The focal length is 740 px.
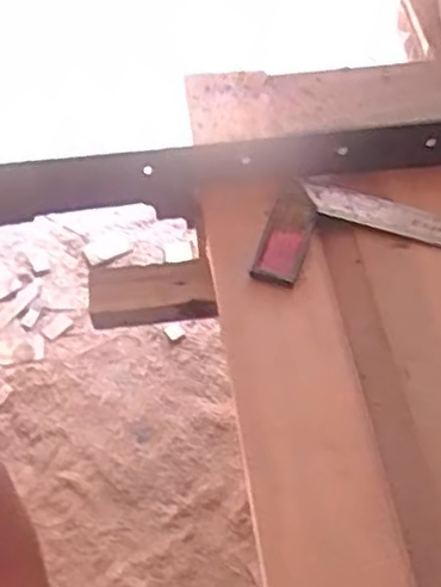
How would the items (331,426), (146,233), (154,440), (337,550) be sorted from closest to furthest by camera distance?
(337,550) → (331,426) → (154,440) → (146,233)

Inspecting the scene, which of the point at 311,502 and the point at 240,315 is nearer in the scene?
the point at 311,502

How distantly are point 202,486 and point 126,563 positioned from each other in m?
0.193

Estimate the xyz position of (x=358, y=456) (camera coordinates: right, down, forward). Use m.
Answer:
(0.105, 0.124, 0.554)

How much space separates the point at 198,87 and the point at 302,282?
278mm

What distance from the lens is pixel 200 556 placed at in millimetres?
1318

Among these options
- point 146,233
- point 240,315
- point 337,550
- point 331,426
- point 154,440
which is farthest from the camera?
point 146,233

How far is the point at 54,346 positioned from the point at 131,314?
900 mm

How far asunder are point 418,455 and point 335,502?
0.269 feet

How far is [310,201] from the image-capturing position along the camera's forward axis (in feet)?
2.319

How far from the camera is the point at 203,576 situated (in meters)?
1.299

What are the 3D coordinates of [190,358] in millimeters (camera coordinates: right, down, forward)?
(-62, 134, 1524)

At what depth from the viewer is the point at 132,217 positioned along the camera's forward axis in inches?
67.26

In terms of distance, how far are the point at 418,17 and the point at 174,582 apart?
0.987 metres

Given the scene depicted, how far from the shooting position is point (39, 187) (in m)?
0.712

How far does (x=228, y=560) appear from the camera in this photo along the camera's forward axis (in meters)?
1.317

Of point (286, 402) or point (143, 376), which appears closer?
point (286, 402)

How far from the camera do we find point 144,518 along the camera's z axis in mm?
1351

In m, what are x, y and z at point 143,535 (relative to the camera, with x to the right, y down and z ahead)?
(-0.140, 0.439, 1.337)

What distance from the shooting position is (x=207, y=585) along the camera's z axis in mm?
1289

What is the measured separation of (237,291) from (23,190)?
0.227 m

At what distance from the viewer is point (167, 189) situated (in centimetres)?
72.0
